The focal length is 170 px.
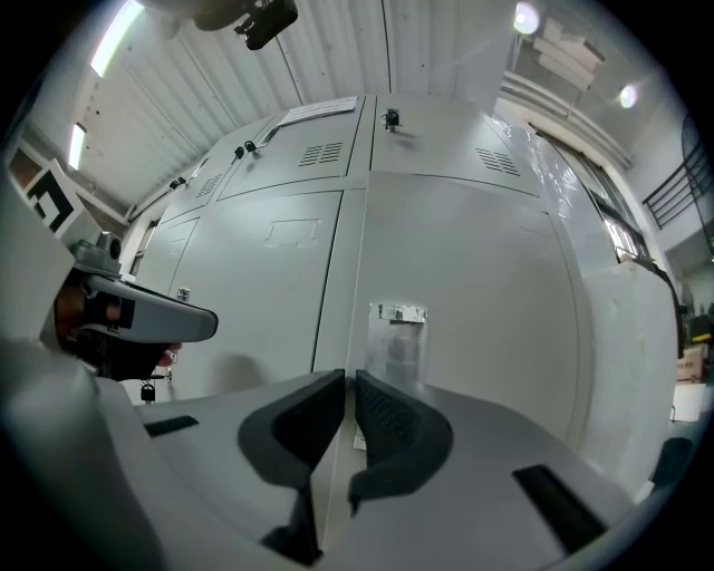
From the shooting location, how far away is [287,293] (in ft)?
0.527

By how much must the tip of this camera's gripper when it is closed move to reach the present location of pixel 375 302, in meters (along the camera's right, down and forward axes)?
(0.027, -0.041, 0.038)

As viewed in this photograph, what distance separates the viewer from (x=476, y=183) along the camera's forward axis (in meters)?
0.169

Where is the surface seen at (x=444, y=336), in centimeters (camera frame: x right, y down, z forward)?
(8.1, 4.1, 13.5)

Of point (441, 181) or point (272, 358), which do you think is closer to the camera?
point (272, 358)

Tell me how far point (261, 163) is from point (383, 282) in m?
0.328

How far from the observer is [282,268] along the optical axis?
0.171 meters

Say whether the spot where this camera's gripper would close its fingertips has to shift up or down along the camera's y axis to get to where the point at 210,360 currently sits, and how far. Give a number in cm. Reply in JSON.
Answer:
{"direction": "down", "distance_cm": 3.0}

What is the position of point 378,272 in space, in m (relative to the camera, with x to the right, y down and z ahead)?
(0.024, -0.015, 0.152)

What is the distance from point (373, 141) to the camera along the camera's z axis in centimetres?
22.4

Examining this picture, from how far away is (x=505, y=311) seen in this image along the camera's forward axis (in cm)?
12.2

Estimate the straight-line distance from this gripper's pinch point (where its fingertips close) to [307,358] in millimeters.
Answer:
46

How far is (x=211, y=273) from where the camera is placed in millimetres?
189

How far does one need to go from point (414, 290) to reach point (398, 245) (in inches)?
1.84

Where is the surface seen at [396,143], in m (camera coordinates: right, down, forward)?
(0.070, -0.230, 0.214)

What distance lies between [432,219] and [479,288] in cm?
8.4

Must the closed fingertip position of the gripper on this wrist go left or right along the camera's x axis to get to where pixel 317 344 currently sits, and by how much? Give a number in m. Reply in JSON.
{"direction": "left", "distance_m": 0.023}

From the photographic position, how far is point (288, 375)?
0.448 ft

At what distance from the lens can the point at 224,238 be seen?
0.205 m

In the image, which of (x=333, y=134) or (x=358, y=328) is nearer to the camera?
(x=358, y=328)

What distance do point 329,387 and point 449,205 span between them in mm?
207

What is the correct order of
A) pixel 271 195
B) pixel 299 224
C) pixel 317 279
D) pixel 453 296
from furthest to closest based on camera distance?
1. pixel 271 195
2. pixel 299 224
3. pixel 317 279
4. pixel 453 296

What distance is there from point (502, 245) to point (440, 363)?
0.137 meters

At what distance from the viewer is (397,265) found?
0.497 feet

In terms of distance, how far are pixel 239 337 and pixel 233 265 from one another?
0.295 feet

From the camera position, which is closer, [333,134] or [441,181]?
[441,181]

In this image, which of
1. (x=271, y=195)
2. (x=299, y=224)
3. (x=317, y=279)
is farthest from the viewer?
(x=271, y=195)
